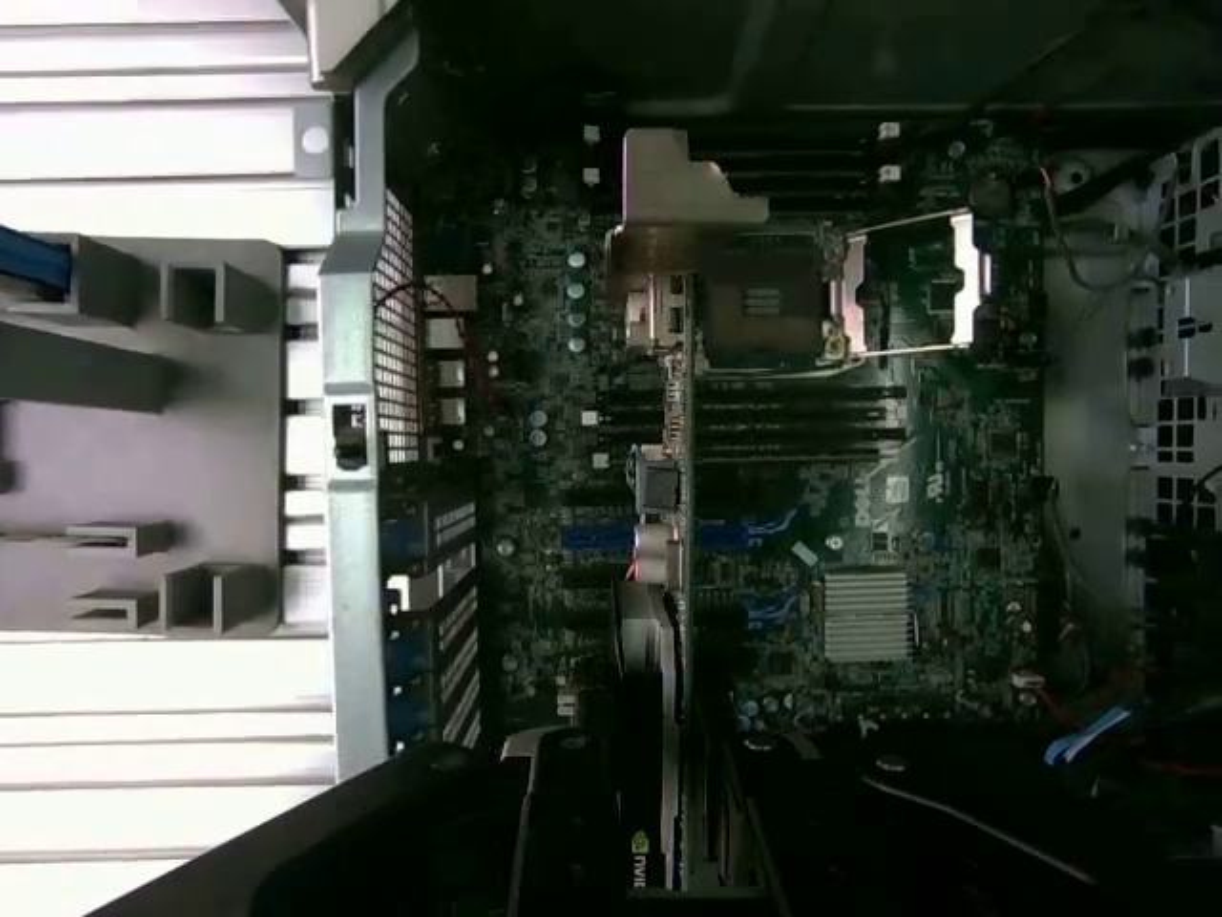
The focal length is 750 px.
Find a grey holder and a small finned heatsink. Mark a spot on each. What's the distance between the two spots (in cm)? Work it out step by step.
Grey holder: pixel (115, 365), depth ≈ 35.5 cm
Small finned heatsink: pixel (869, 616), depth ≈ 37.5 cm
Offset across the image ≈ 38.6 cm
Depth offset = 37.5 − 35.5 = 2.0 cm
Straight-line distance = √(offset across the image² + depth offset²) = √(38.6² + 2.0²) = 38.7 cm
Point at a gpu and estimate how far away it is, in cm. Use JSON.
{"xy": [650, 660], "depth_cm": 14.3}
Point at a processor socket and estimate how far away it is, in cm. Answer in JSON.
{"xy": [764, 308], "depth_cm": 37.5}
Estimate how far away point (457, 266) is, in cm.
37.3
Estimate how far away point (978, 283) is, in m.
0.323
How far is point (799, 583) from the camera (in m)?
0.380
